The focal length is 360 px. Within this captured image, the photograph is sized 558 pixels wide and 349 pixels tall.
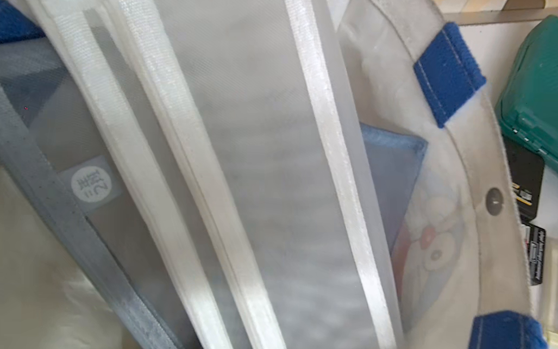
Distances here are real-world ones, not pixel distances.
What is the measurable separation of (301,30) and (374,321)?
14.3 centimetres

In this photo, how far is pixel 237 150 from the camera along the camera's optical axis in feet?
0.586

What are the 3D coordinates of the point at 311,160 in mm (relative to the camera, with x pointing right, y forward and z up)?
(17, 178, 6)

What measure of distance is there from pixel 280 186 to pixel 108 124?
0.073 metres

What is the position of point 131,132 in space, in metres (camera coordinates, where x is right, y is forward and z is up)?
(-0.059, 0.178, 0.015)

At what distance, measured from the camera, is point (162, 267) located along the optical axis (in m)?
0.201

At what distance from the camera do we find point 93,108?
0.574 feet

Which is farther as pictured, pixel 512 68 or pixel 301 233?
pixel 512 68

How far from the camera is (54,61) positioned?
177 mm

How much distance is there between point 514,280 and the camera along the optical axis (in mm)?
146

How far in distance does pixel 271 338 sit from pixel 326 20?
14.8 cm

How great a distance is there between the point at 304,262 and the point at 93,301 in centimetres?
11.8

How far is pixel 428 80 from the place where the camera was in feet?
0.663

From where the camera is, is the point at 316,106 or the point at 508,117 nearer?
the point at 316,106

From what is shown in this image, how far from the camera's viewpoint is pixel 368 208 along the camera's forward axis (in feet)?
0.611

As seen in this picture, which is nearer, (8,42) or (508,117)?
(8,42)

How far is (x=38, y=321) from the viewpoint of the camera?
0.181 meters
